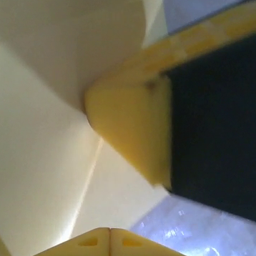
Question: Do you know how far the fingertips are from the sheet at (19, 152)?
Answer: 4.2 centimeters

